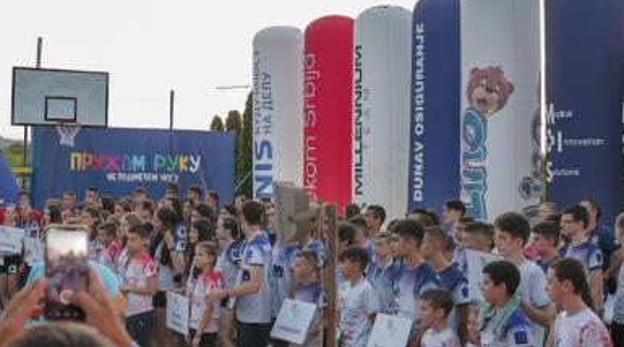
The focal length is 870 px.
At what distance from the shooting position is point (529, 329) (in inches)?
209

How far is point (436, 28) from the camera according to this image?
49.1 feet

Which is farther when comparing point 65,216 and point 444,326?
point 65,216

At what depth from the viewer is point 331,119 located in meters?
17.5

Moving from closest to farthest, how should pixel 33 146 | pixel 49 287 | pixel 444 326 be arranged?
pixel 49 287 < pixel 444 326 < pixel 33 146

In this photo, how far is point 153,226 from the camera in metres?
10.4

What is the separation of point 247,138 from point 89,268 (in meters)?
36.1

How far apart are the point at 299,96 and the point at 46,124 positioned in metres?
8.08

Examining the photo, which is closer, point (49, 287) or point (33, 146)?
point (49, 287)

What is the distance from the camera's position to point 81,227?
1.86 meters

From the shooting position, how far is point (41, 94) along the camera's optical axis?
906 inches

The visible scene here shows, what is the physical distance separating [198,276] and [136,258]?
0.63m

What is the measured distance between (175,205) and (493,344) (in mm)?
7080

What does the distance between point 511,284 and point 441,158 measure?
382 inches

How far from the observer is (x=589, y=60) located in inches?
486

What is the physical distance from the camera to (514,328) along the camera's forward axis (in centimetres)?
531

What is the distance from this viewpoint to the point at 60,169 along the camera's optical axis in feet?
76.0

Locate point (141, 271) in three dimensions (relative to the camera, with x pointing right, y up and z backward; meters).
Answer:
(-1.66, -0.96, -8.44)

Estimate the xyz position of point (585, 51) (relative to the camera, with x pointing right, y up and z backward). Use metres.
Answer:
(3.82, 1.72, -12.35)

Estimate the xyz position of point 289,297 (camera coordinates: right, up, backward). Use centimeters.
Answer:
(-21, -114, -803)

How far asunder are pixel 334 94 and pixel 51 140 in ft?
30.7

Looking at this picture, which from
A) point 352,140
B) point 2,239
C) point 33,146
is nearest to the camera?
point 2,239

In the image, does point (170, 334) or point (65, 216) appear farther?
point (65, 216)
